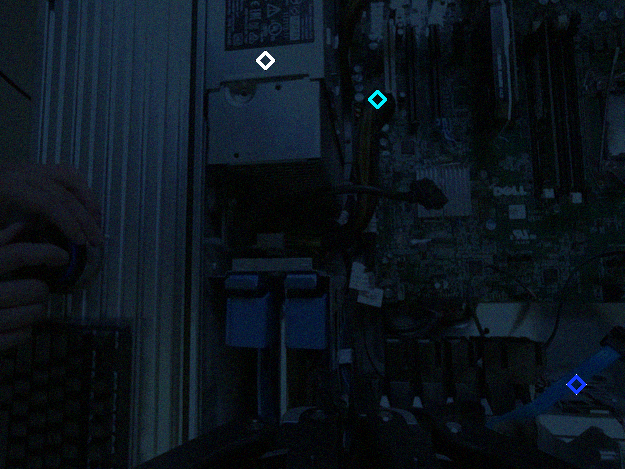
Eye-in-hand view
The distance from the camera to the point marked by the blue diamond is 19.8 cm.
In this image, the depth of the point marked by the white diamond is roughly 20.8 cm.
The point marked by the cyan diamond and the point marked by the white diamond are 9.3 cm apart.
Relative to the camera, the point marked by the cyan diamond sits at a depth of 26.8 cm.
